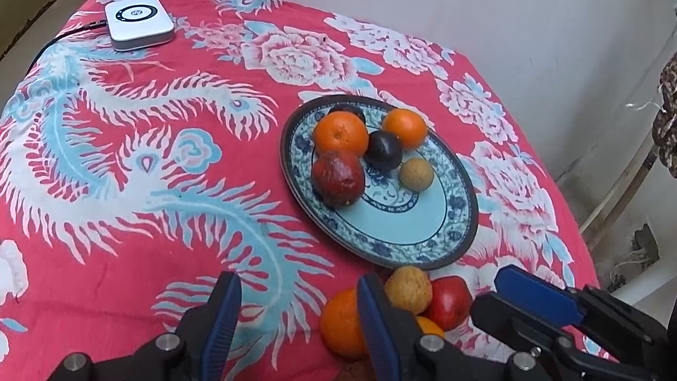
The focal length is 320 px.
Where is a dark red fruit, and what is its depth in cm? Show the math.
Pixel: (337, 177)
Edges: (337, 150), (337, 209)
Span in pixels = 209 - 150 = 59 px
Actual span ≈ 3.2 cm
Distance = focal length × actual span / span in pixels = 320 × 3.2 / 59 = 17.4 cm
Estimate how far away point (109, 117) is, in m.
0.19
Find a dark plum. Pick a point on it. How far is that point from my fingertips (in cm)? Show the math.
Where the fingertips would meet: pixel (295, 282), depth ≈ 13.1 cm
Dark plum: pixel (384, 150), depth ≈ 20.5 cm
Ahead = object depth - fingertip depth = 20.5 - 13.1 = 7.4 cm
Right of the fingertips ≈ 5.8 cm
Down from the fingertips ≈ -6.6 cm
Total distance = √(ahead² + right² + down²) = √(7.4² + 5.8² + (-6.6)²) = 11.5 cm
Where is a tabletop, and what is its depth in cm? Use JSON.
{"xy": [111, 165], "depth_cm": 16.8}
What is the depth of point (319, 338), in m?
0.15
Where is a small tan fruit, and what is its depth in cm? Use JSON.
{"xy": [416, 174], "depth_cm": 20.2}
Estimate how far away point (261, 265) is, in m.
0.16
